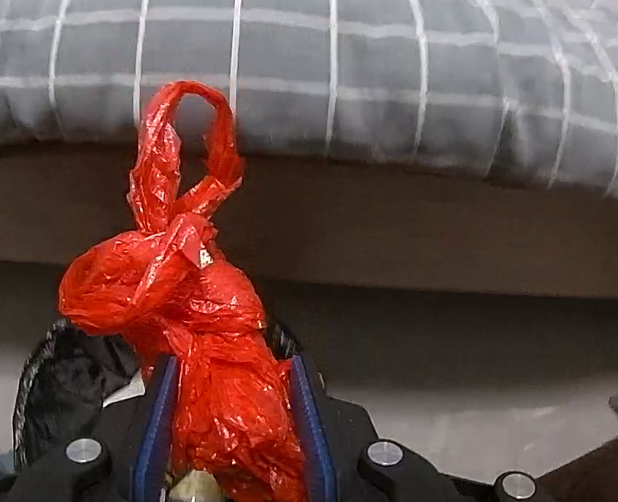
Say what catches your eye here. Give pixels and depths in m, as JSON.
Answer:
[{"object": "black-lined trash bin", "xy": [53, 365], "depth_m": 0.363}, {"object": "knotted red plastic bag", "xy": [206, 365], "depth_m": 0.107}]

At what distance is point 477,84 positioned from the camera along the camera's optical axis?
21.8cm

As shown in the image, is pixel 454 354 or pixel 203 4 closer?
pixel 203 4

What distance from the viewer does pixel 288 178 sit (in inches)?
11.42

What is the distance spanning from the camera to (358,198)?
0.31m

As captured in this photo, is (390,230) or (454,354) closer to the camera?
(390,230)

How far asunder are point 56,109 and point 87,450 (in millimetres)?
202

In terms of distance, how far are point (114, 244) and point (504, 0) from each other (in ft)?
0.87

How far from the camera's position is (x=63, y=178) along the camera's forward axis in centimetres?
28.4

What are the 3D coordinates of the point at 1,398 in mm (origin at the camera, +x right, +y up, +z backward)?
(-465, -230, -545)

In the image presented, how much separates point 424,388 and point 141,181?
57.5cm

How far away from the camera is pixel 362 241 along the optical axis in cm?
35.7

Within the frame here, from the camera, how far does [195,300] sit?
0.386 ft

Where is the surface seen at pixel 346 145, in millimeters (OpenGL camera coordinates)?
(20, 55, -230)

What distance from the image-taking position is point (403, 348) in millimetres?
659

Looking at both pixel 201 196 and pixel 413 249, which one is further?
pixel 413 249

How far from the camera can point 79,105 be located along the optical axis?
0.20 m

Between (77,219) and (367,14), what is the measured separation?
0.27 m
